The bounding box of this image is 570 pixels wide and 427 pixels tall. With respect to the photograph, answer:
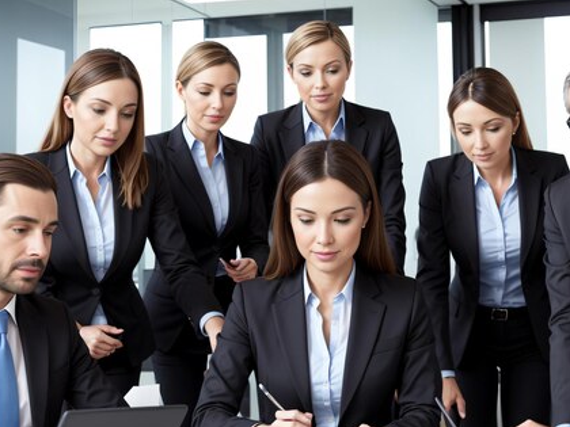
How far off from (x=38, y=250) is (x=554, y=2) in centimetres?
818

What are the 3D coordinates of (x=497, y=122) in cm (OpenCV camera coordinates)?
(68, -29, 371)

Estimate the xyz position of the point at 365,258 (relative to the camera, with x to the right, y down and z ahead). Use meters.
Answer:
(0.22, 0.12, 3.18)

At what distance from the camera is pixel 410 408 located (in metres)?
2.96

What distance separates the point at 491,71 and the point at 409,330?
3.62ft

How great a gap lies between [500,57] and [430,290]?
6.66 m

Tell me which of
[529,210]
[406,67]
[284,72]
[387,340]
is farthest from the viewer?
[406,67]

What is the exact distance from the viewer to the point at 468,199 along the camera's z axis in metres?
3.87

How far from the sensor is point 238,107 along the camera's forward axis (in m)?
5.51

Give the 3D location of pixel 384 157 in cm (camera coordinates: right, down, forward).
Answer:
(35, -20, 407)

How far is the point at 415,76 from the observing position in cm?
865

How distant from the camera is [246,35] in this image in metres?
5.84

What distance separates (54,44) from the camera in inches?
231

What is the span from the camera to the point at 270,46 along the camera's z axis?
5962mm

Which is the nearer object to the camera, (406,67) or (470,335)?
(470,335)

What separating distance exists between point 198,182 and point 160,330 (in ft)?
1.70

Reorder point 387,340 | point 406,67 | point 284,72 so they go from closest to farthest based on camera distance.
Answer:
point 387,340 < point 284,72 < point 406,67

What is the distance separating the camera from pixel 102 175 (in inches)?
138

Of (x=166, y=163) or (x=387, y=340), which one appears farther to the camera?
(x=166, y=163)

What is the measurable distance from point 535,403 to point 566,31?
6.88m

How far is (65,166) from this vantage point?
3.46m

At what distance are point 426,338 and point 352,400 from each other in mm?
280

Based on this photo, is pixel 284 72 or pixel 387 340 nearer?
pixel 387 340
